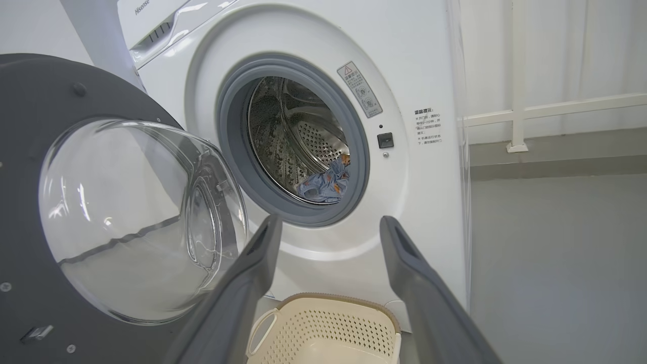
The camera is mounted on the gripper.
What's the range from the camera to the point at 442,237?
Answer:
38.4 centimeters
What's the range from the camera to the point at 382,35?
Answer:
29.8 centimeters
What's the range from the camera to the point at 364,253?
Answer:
47.2 centimeters
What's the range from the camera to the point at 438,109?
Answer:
30.8 centimeters
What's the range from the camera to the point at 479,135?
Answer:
106.7 centimeters
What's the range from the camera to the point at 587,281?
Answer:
54.2 centimeters
